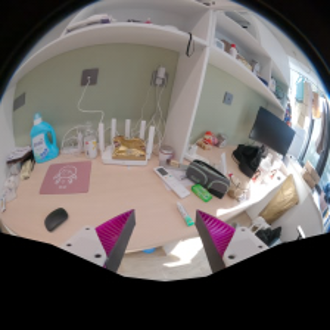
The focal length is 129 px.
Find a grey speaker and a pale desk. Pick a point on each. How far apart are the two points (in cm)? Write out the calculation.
Grey speaker: at (211, 177), depth ≈ 49.3 cm
Pale desk: at (126, 199), depth ≈ 43.3 cm
Offset across the image ≈ 33.3 cm
Depth offset = 49.3 - 43.3 = 6.0 cm
Distance = sqrt(offset across the image^2 + depth offset^2) = sqrt(33.3^2 + 6.0^2) = 33.8 cm
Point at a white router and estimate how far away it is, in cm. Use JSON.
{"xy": [126, 162], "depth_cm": 57.5}
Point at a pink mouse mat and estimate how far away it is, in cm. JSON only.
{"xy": [65, 177], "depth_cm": 43.5}
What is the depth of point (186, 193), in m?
0.49
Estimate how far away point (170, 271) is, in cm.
81.0
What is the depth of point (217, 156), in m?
0.85
